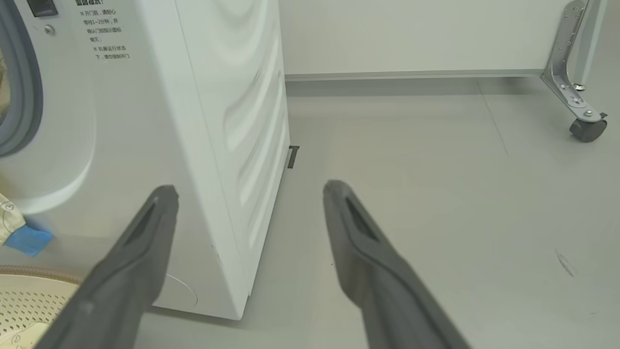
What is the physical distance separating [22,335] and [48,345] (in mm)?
635

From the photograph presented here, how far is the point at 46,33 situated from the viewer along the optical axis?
0.877ft

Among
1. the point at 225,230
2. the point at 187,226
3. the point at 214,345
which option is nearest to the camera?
the point at 187,226

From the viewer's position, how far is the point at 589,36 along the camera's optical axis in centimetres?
87.6

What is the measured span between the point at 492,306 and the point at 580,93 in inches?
22.10

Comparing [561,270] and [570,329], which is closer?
[570,329]

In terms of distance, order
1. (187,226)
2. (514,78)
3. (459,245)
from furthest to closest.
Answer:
(514,78)
(459,245)
(187,226)

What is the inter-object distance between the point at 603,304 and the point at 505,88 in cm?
59.0

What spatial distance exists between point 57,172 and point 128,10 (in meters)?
0.25

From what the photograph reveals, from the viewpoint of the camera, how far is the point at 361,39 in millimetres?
868

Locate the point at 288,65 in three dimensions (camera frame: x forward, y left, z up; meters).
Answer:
(0.916, 0.054, 0.274)

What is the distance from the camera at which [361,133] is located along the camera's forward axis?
0.89 metres

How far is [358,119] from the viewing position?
3.087 feet

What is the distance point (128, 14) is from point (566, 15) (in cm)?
90.2

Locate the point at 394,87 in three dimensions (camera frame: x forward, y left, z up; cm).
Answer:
(103.7, -22.7, 23.9)

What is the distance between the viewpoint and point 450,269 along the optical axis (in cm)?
62.6

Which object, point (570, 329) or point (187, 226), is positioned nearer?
point (187, 226)

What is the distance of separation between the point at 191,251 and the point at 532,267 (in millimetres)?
519

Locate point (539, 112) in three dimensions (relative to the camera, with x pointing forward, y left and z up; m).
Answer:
(0.921, -0.524, 0.145)

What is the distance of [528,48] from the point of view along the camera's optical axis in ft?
2.86

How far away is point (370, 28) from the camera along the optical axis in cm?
84.7

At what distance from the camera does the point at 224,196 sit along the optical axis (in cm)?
43.0

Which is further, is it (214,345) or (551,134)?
(551,134)
